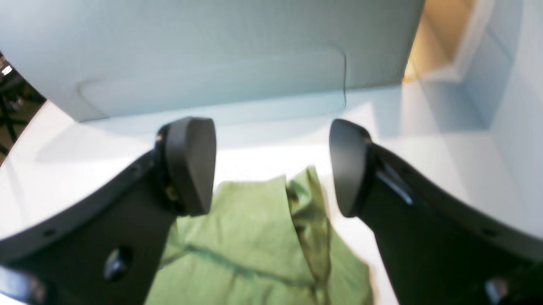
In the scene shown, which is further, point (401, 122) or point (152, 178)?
point (401, 122)

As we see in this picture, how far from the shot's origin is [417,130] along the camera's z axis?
1.207 feet

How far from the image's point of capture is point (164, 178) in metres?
0.079

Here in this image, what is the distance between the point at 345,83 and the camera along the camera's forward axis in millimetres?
431

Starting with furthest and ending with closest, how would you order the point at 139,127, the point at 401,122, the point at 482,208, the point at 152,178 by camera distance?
1. the point at 139,127
2. the point at 401,122
3. the point at 482,208
4. the point at 152,178

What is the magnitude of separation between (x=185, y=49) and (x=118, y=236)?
40.1 cm

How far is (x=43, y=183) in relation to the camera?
48.2cm

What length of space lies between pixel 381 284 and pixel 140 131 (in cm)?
52.6

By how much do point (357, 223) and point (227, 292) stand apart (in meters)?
0.188

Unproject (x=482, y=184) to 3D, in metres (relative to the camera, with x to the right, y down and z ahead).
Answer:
(0.274, 0.041, 0.299)

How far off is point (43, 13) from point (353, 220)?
56.3 cm

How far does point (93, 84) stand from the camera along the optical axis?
46.8 centimetres

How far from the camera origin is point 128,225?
0.066 meters

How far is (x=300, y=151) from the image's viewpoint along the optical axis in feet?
1.284

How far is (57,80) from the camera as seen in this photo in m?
0.467

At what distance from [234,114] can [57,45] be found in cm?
32.7

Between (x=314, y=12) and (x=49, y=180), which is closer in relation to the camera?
(x=314, y=12)

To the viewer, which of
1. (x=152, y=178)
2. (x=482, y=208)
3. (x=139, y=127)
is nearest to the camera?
(x=152, y=178)

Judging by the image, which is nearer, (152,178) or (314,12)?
(152,178)

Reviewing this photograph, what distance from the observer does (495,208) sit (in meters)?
0.280

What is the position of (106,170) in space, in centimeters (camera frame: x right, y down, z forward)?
(-33.3, 3.5, 46.6)

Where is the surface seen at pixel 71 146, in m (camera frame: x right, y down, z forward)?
(-0.469, -0.014, 0.539)
